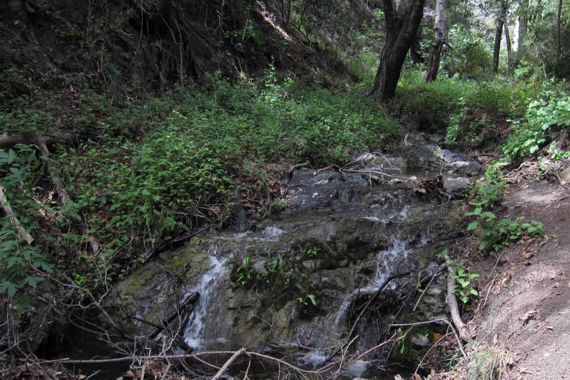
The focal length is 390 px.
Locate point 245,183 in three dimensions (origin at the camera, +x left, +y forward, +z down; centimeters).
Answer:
(67, 660, -11)

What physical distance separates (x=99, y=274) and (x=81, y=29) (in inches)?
261

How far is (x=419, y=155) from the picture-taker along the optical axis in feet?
28.6

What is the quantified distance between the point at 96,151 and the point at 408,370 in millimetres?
5549

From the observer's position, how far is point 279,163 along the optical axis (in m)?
7.36

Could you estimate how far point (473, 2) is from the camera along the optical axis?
14.9m

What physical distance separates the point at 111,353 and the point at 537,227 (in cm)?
474

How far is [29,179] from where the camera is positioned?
18.7ft

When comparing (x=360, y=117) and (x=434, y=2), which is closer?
(x=360, y=117)

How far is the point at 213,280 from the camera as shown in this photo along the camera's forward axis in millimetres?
4982

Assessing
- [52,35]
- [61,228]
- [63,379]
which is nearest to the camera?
[63,379]

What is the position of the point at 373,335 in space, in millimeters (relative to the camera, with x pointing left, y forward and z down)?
(-956, 4215, 1570)

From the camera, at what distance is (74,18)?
8.94 m

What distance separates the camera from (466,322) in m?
3.72

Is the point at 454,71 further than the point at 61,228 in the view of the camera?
Yes

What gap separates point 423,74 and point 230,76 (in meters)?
9.79

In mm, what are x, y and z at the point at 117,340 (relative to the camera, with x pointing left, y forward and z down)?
(1823, 4317, 1646)

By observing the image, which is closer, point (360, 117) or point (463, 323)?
point (463, 323)

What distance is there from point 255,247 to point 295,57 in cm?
1020

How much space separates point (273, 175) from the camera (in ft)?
23.0

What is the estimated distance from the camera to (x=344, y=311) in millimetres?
4431

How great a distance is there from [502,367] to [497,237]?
203cm

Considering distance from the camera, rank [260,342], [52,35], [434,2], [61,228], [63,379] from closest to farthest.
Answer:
[63,379]
[260,342]
[61,228]
[52,35]
[434,2]
